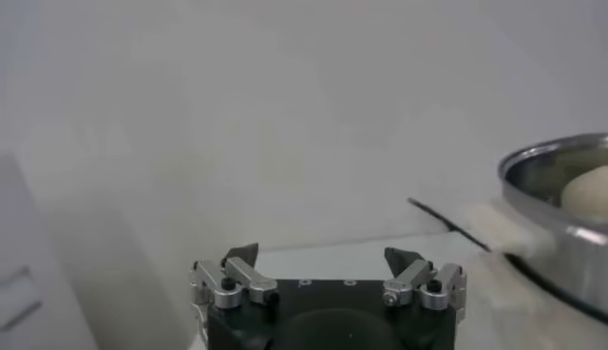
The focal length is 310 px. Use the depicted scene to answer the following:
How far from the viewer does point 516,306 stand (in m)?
0.258

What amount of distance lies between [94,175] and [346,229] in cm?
53.5

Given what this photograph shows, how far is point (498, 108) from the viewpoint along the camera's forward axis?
0.529 meters

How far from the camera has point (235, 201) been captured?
2.088ft

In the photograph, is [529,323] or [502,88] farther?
[502,88]

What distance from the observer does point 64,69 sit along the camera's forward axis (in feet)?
1.886

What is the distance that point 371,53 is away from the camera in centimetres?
52.8

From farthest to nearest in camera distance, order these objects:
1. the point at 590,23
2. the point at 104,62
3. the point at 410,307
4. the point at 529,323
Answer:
the point at 104,62
the point at 590,23
the point at 529,323
the point at 410,307

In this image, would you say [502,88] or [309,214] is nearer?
[502,88]

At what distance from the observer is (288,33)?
1.745ft

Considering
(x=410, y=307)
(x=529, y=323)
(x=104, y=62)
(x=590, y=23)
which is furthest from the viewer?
(x=104, y=62)

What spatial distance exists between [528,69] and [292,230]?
505mm

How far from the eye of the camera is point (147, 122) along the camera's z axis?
605mm

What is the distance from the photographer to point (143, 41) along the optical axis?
55.3 cm

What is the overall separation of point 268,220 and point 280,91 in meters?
0.256

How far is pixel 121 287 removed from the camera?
727 mm

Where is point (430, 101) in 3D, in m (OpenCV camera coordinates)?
(0.216, -0.130, 0.539)

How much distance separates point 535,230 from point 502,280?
6.8cm

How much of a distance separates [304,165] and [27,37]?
550 millimetres

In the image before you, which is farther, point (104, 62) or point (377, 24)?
point (104, 62)

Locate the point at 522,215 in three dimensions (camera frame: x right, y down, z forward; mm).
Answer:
(180, 32, 259)

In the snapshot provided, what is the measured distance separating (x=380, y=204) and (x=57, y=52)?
66.3 centimetres

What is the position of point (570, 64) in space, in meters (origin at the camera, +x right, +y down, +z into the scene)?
(0.426, -0.181, 0.498)
